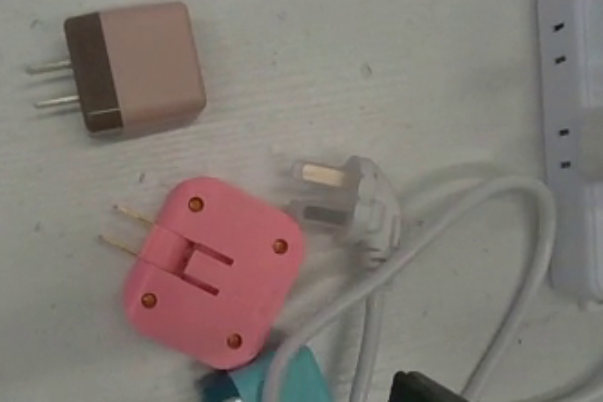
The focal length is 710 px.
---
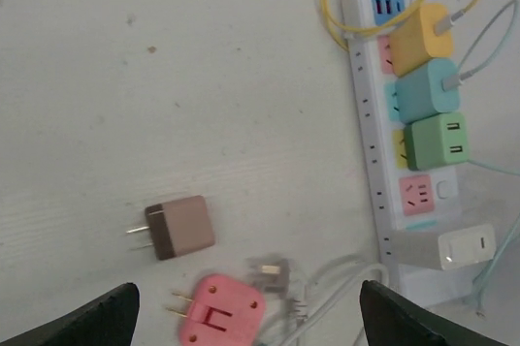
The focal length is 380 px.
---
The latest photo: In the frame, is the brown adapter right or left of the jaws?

left

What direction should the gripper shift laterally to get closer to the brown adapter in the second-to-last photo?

left

